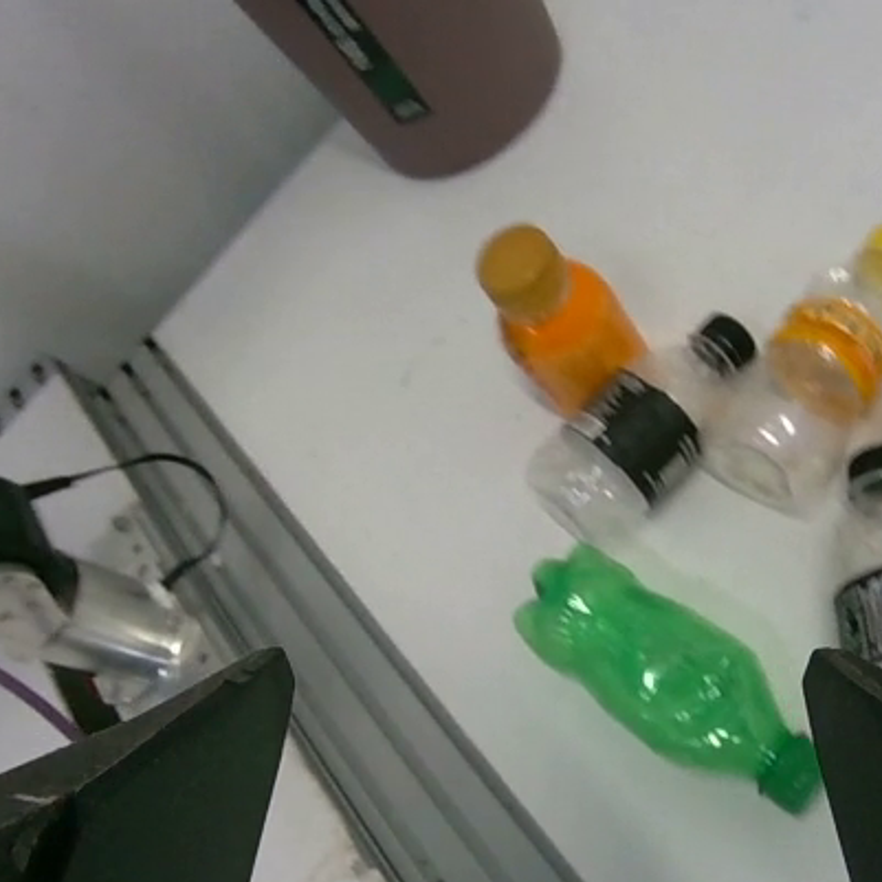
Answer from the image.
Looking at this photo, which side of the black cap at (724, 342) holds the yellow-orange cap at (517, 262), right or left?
left

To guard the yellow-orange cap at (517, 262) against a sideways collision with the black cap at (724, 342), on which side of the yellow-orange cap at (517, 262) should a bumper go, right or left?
right

